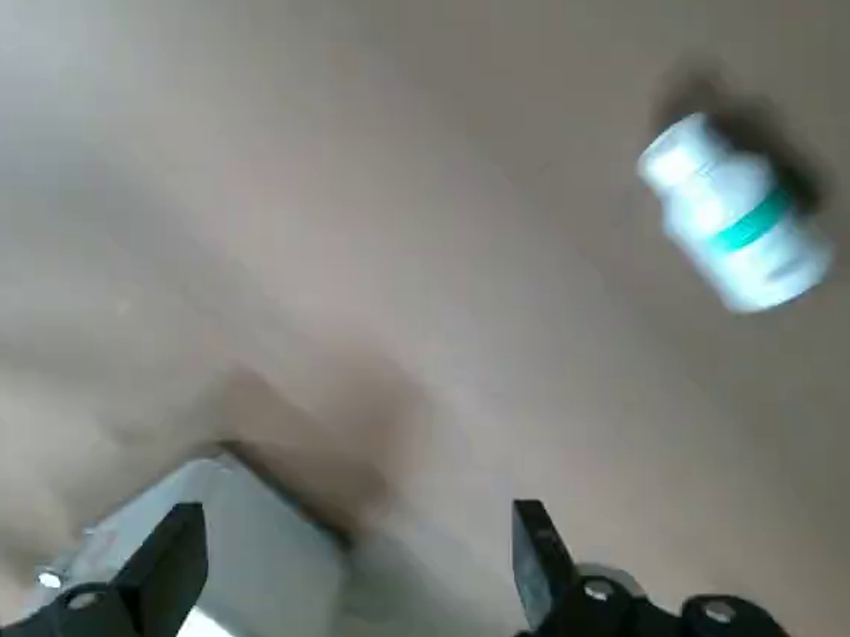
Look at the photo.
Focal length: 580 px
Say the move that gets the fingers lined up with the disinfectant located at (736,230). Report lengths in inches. 6.7 to the right; 3.1 up
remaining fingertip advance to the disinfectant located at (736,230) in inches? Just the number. 5.1
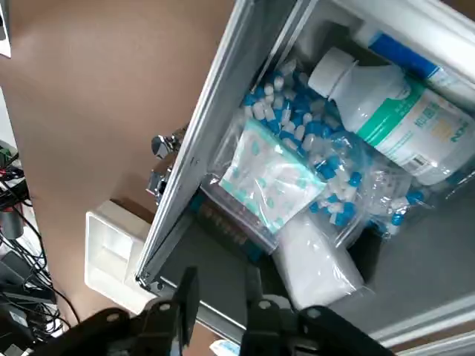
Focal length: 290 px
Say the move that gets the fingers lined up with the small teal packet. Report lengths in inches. 1.2 to the right; 2.1 up
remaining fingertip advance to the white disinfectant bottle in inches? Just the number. 0.6
